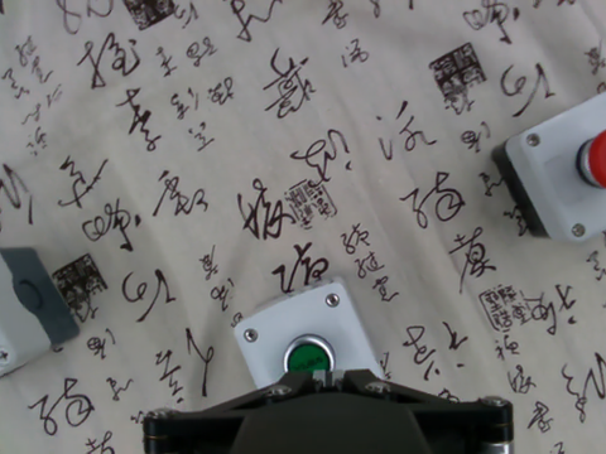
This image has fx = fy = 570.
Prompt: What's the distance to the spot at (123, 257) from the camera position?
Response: 0.411 meters

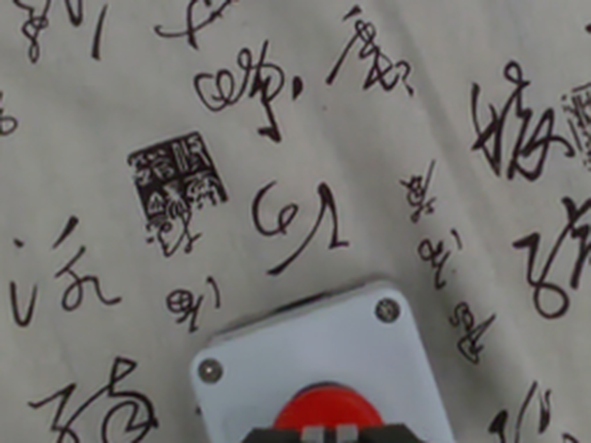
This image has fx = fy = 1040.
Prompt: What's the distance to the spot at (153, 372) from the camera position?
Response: 0.394 meters

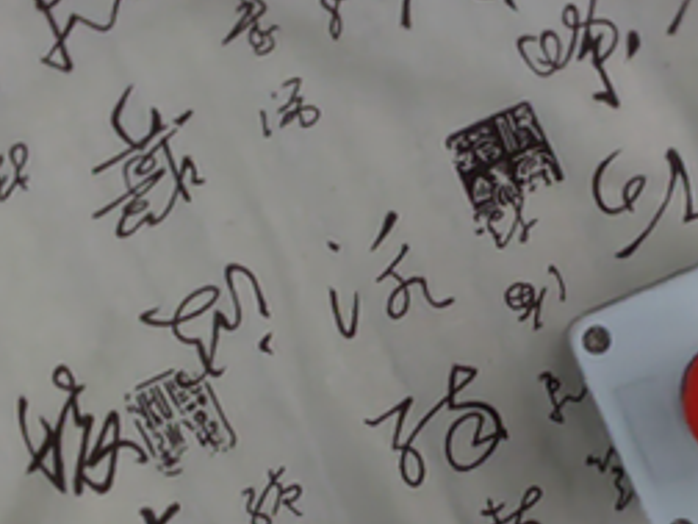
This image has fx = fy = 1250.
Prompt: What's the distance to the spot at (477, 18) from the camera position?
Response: 0.412 meters

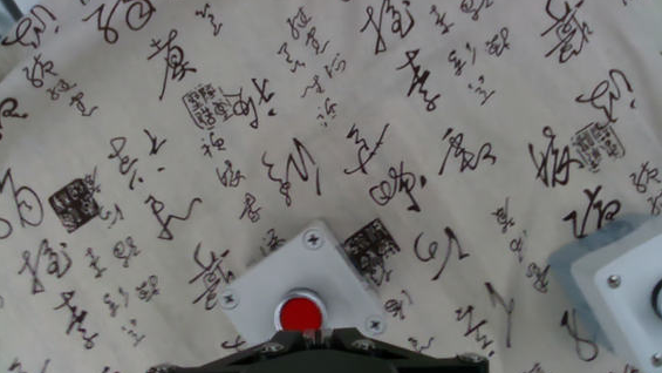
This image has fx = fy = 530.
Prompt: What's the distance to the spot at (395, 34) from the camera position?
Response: 0.376 meters

